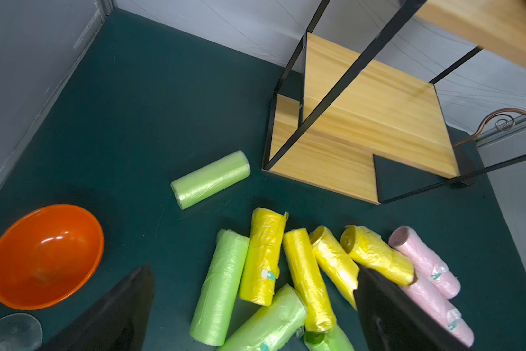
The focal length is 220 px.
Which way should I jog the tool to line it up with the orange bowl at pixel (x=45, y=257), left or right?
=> left
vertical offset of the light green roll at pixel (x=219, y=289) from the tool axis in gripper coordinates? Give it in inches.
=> 8.3 inches down
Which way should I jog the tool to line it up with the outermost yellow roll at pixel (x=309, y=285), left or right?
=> right
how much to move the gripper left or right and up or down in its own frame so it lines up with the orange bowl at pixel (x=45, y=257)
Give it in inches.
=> 11.0 inches left, then 6.0 inches down
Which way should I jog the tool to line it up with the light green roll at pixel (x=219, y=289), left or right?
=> left
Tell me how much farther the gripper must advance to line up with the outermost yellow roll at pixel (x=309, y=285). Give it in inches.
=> 6.1 inches
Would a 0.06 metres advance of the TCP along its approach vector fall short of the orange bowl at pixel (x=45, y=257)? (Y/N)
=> Y
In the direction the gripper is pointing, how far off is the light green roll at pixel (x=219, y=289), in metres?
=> 0.136 metres
